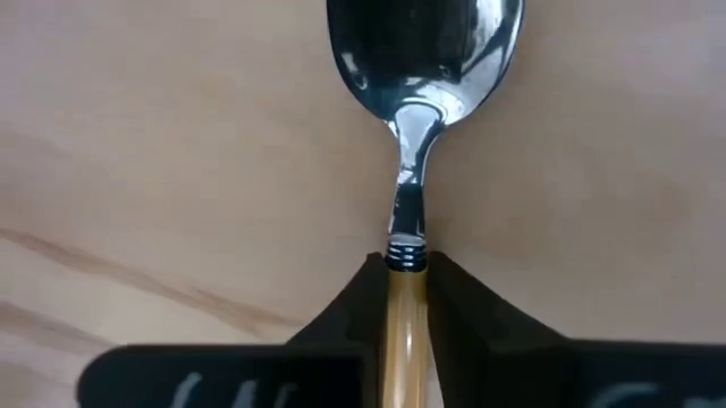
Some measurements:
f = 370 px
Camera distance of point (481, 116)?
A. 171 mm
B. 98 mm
B. 98 mm
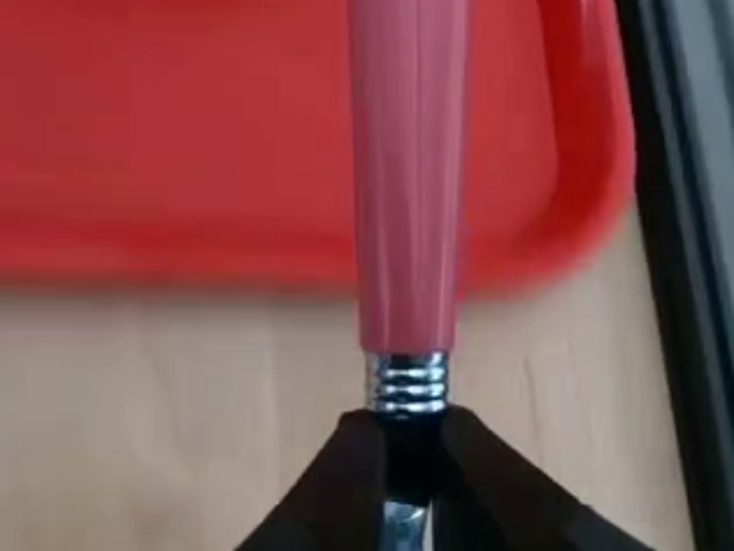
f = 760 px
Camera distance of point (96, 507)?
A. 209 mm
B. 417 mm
A. 209 mm
